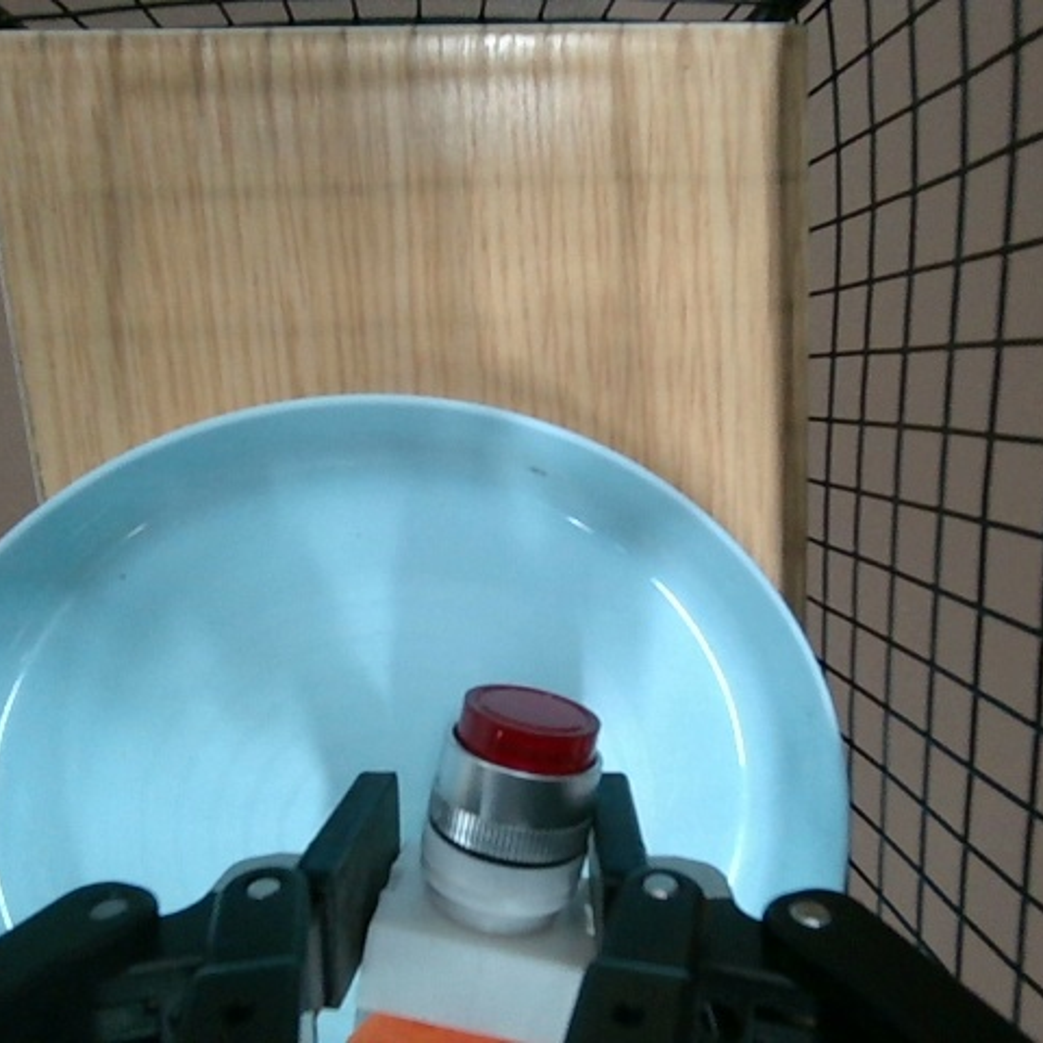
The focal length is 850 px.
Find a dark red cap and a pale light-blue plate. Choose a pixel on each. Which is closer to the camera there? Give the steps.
Dark red cap: at (522, 729), depth ≈ 13.3 cm
Pale light-blue plate: at (257, 609), depth ≈ 16.3 cm
Compare the depths: 13.3 < 16.3
Answer: dark red cap
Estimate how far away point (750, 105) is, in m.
0.16
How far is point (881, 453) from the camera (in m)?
0.35
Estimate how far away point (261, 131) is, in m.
0.15
